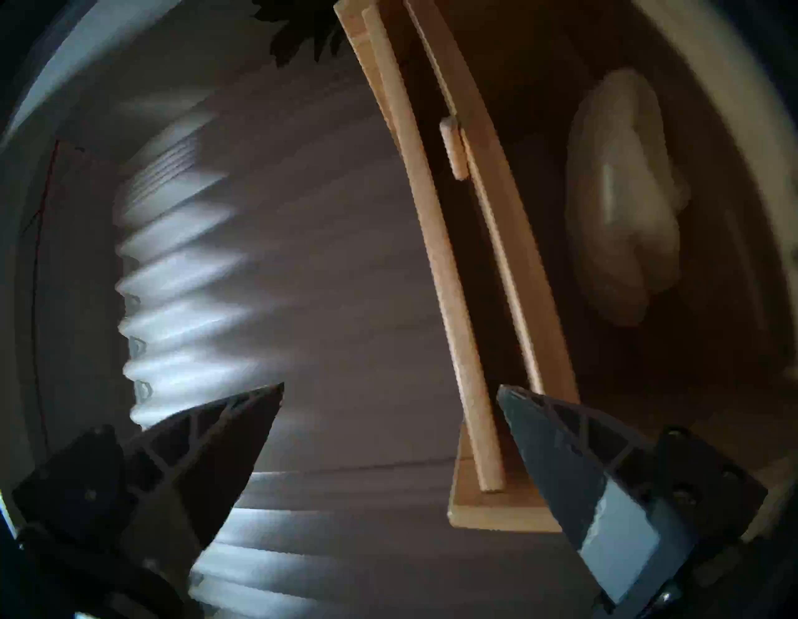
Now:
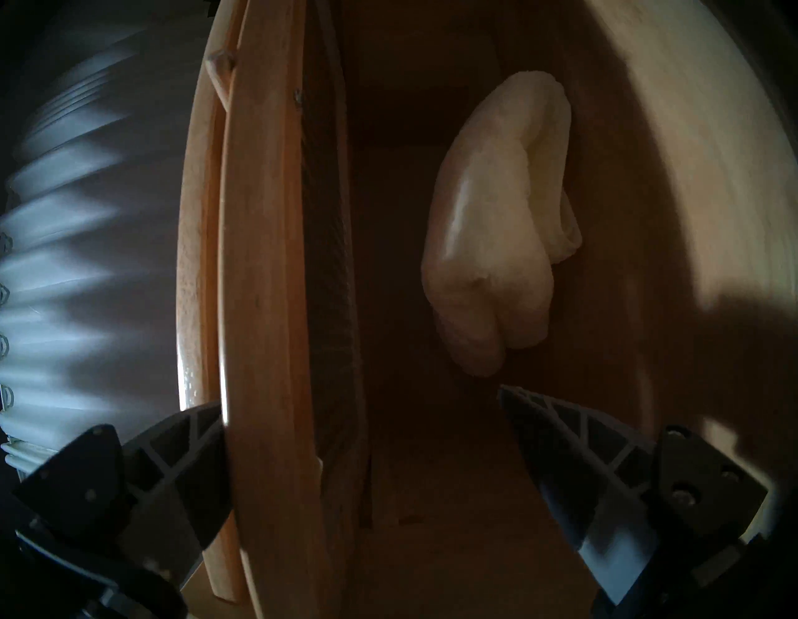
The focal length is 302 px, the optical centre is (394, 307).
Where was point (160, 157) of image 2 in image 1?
[272, 204]
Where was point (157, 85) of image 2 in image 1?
[248, 142]
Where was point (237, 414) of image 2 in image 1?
[539, 322]
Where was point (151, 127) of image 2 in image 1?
[255, 180]
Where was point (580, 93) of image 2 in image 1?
[660, 81]
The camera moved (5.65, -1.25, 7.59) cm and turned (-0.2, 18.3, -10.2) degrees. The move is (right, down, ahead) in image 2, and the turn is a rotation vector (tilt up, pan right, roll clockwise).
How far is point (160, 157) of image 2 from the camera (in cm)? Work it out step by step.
Same point in image 1: (272, 204)
Lens distortion: too large to triangulate
Depth by eye ≈ 95.0 cm
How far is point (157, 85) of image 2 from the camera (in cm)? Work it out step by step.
Same point in image 1: (248, 142)
Lens distortion: too large to triangulate
Depth by eye ≈ 94.6 cm
